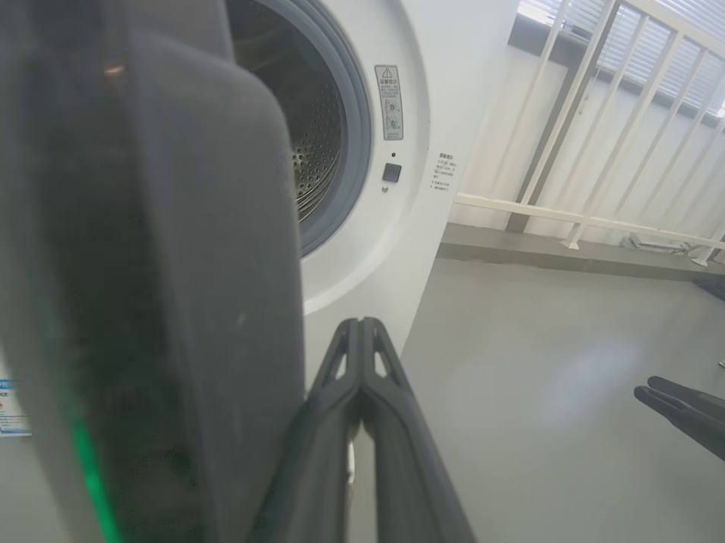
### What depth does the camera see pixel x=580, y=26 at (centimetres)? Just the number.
117.5

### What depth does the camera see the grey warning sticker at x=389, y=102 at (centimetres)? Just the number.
42.4

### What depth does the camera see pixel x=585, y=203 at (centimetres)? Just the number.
153.8

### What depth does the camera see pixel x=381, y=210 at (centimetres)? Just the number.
49.3

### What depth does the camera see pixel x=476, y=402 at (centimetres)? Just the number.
78.7

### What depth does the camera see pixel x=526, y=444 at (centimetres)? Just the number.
71.4

